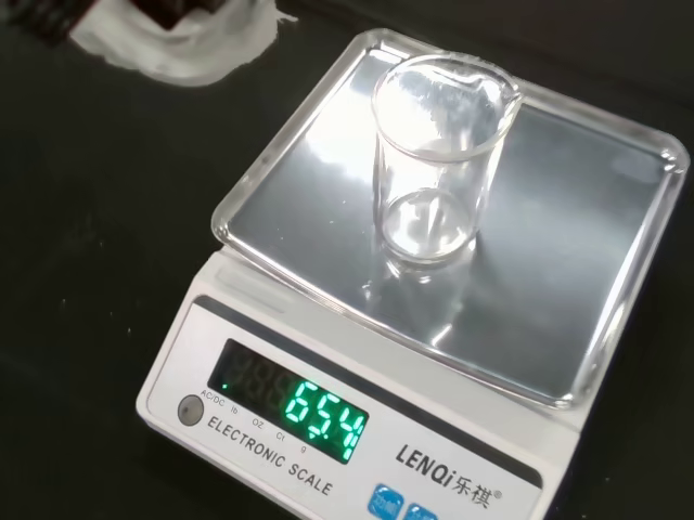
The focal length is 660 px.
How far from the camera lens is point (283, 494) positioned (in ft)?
0.988

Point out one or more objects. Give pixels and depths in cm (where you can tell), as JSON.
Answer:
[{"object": "white electronic balance", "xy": [326, 432], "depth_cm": 29.9}, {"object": "clear glass beaker", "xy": [439, 157]}]

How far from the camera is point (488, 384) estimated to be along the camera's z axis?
0.913 ft

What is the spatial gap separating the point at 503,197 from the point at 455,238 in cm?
3.4

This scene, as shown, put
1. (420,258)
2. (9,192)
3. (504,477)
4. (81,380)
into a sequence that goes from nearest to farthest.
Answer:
(504,477) < (420,258) < (81,380) < (9,192)

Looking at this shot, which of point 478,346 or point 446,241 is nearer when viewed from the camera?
point 478,346

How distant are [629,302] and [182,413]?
21.1cm

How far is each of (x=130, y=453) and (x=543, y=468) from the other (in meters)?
0.199

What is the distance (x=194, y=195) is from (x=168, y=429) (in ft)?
0.513

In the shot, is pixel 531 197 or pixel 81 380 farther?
pixel 81 380

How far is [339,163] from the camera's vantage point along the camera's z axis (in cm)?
33.1

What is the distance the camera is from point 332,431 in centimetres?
29.9

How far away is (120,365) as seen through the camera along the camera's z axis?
35.9 cm

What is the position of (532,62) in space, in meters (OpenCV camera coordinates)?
(0.128, -0.140, 0.469)

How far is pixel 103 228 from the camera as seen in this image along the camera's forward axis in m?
0.405

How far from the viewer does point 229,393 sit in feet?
1.028

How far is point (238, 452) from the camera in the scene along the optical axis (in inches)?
12.18

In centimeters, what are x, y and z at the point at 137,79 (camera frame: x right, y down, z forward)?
(-14.9, -12.7, 46.7)
